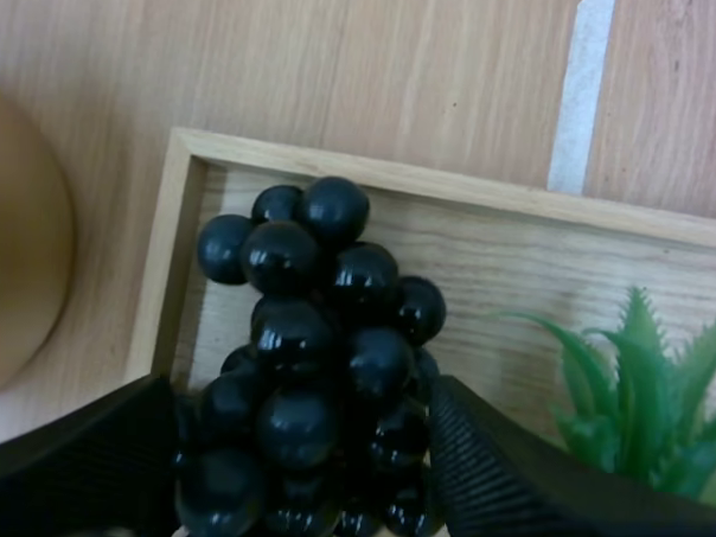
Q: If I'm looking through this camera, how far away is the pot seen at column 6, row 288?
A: Around 13.2 centimetres.
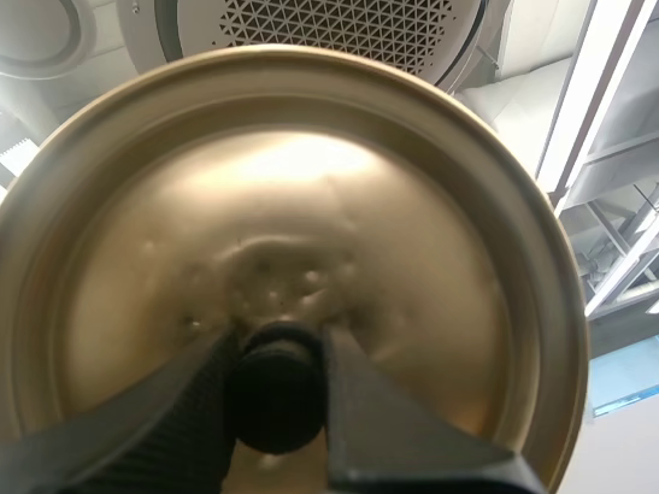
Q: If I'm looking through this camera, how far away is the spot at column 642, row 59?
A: Around 205.4 centimetres.
